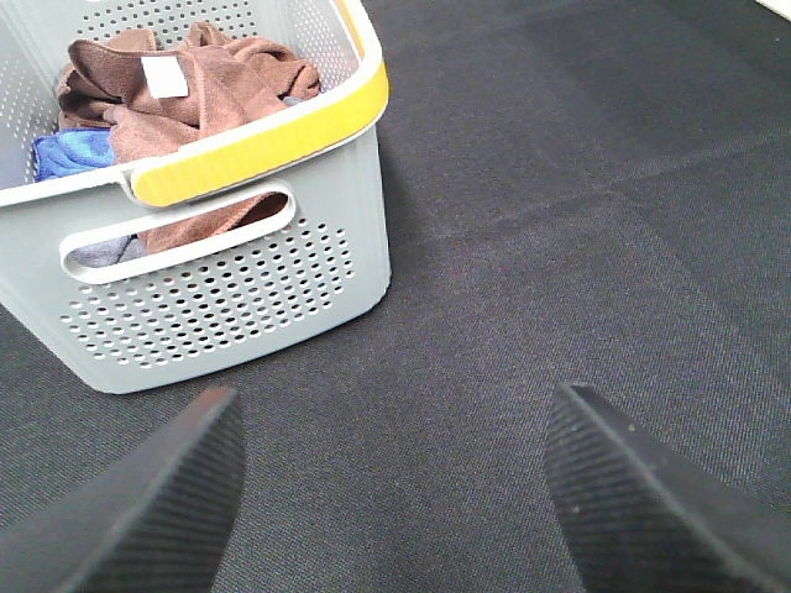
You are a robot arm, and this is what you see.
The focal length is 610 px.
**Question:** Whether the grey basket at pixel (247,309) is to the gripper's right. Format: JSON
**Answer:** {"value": false}

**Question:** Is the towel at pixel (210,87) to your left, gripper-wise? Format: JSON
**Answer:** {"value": true}

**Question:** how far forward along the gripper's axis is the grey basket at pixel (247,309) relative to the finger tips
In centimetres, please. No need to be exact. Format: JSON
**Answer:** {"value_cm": 25}

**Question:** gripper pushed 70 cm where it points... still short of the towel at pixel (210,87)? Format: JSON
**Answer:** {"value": false}

